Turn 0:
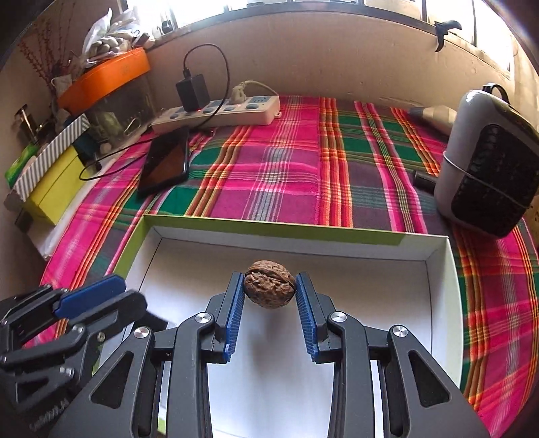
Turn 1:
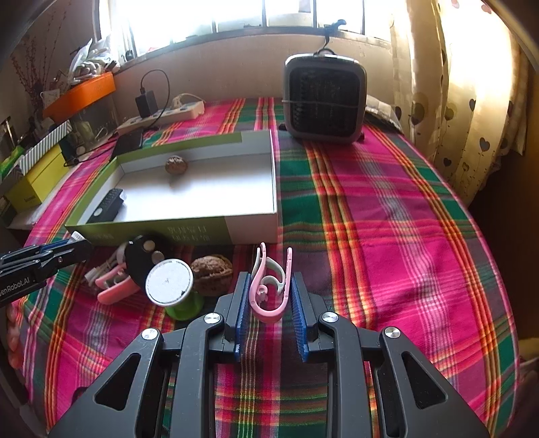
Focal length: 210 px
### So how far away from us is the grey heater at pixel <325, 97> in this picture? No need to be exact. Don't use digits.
nine inches

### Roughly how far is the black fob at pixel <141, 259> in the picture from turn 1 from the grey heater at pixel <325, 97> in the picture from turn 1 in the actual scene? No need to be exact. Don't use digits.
eleven inches

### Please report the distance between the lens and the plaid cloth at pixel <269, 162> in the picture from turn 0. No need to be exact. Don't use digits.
nine inches

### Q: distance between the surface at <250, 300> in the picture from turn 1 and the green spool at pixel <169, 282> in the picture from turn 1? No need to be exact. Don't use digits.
two inches

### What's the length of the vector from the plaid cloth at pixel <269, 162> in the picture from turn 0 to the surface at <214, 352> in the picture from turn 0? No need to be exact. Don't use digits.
eight inches

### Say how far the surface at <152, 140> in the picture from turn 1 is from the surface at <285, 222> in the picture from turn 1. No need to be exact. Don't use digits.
thirteen inches

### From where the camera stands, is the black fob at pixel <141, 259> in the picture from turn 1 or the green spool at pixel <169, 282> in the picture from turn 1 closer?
the green spool

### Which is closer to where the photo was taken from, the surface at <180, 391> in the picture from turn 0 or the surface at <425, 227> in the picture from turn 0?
the surface at <180, 391> in the picture from turn 0

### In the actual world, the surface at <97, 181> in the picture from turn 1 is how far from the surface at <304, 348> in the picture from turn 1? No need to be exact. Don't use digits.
twelve inches

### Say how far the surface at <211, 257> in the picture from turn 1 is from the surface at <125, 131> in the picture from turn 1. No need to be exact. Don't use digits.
twenty-one inches

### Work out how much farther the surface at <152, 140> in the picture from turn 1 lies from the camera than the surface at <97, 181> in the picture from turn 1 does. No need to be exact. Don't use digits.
five inches

